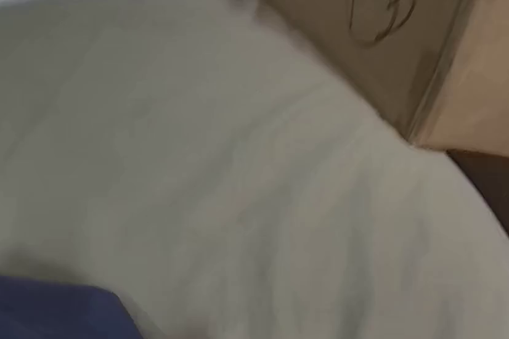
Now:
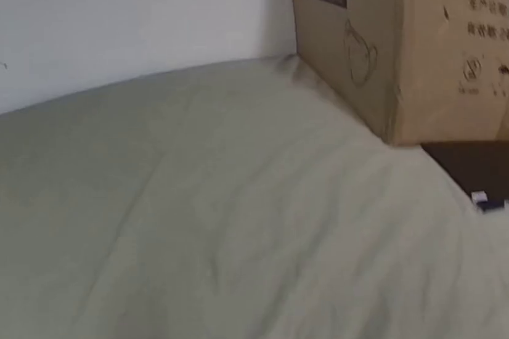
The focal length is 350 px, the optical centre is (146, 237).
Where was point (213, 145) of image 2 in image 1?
[130, 105]
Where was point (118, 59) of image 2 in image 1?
out of view
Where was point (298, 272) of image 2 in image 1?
out of view
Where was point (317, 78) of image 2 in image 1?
[287, 24]
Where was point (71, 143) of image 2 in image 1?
out of view
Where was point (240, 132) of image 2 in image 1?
[179, 85]
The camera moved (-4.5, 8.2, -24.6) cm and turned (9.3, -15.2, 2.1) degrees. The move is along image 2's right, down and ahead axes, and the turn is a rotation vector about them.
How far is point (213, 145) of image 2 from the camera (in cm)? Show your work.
Match in image 1: (130, 105)
Lens distortion: too large to triangulate
Depth by eye ≈ 57.6 cm
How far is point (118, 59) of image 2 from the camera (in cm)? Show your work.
Match in image 1: out of view, so can't triangulate
Depth by eye ≈ 98.9 cm
